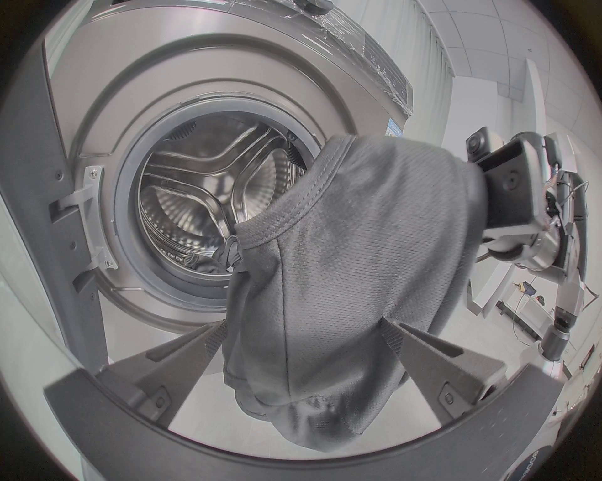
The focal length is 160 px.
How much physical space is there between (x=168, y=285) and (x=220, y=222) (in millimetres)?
309

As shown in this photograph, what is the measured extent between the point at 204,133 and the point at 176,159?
0.101 metres

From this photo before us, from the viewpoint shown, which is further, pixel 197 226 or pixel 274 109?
pixel 197 226

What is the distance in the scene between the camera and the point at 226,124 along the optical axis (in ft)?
1.177

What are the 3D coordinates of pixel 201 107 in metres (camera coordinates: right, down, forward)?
(-0.101, -0.135, 0.120)

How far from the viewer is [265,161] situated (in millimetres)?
469

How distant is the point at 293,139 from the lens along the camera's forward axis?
19.7cm

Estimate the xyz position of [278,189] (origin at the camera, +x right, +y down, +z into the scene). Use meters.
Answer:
(-0.074, -0.168, 0.531)

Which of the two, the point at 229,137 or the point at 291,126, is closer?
the point at 291,126

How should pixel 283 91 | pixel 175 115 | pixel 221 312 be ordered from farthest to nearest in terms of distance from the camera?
pixel 221 312, pixel 283 91, pixel 175 115

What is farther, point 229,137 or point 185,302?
point 229,137

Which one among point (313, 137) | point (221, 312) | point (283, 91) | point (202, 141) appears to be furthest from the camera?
point (202, 141)

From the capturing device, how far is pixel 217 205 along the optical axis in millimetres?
446

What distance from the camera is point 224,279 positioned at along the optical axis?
313 millimetres

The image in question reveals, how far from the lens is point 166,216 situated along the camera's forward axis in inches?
15.11

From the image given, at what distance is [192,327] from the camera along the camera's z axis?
0.801 feet

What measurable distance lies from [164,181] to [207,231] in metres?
0.197

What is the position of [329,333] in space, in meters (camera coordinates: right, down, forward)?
(0.017, 0.055, 0.086)

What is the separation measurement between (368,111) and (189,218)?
0.515 meters

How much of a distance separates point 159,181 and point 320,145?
1.395ft

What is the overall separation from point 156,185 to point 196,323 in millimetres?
373

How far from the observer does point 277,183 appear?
20.54 inches

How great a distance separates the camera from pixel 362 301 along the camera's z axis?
0.288ft
